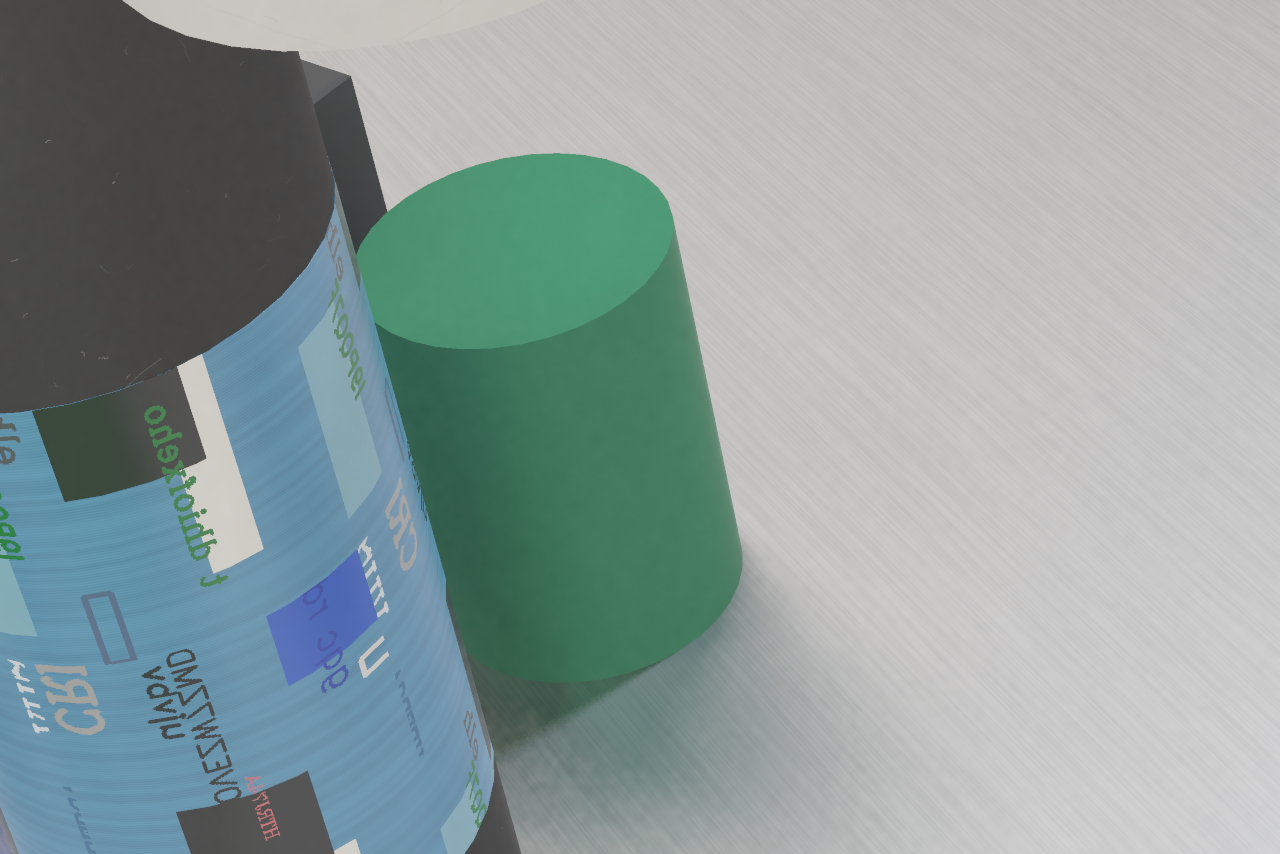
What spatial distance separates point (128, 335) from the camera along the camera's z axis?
460 mm

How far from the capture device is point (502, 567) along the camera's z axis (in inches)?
24.24

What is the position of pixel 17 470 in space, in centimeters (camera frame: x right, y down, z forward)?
(-8.2, 0.6, 47.0)

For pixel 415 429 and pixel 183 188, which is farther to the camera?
pixel 415 429

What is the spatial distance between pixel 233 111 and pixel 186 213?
0.014m

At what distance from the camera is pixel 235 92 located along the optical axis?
0.456 m

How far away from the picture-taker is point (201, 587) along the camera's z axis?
48.5 cm

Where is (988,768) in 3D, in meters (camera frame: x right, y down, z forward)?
(0.058, 0.057, 0.595)

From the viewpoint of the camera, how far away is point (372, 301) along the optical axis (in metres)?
0.600

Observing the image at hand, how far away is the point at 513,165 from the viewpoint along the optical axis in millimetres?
625

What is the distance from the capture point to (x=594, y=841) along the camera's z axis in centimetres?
59.8

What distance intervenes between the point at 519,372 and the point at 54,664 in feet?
0.393

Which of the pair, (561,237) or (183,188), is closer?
(183,188)

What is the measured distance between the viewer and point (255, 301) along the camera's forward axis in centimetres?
47.0

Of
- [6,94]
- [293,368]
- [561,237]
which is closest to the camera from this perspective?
[6,94]

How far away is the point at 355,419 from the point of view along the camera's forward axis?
0.495m

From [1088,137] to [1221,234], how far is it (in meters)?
0.046

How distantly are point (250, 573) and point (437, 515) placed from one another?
131 mm

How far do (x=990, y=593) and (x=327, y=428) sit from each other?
17.7cm

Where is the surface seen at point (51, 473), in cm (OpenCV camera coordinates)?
(-7.8, 0.6, 47.0)

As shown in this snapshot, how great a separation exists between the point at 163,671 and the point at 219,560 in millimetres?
20

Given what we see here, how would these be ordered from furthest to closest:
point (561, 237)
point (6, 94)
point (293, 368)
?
point (561, 237) → point (293, 368) → point (6, 94)
